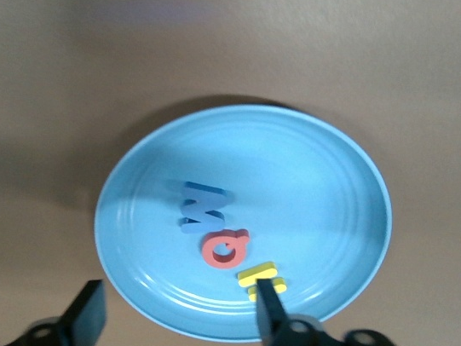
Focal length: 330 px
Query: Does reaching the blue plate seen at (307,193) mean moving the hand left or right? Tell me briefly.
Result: Right.
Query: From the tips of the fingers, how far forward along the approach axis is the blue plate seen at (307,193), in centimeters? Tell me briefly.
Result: Around 6.6 cm to go.
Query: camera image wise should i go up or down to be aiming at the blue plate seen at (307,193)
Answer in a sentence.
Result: Nudge it up.
